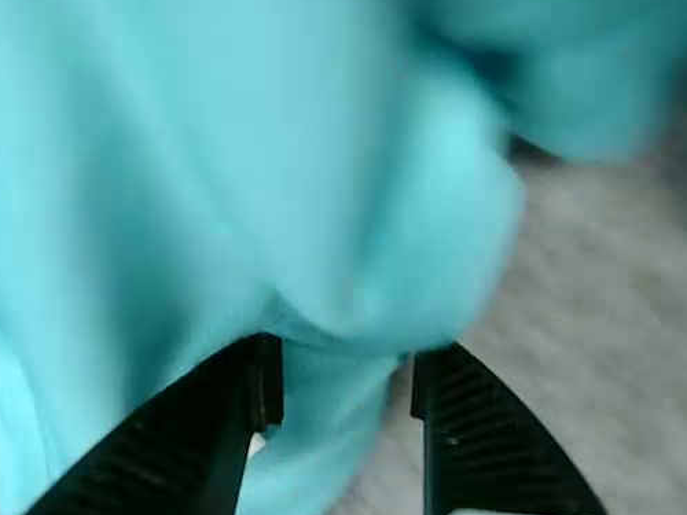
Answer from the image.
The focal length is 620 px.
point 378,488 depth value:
14.5cm
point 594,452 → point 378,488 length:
4.9cm
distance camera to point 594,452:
14.4cm
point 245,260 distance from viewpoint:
12.5cm
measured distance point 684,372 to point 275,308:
8.7cm
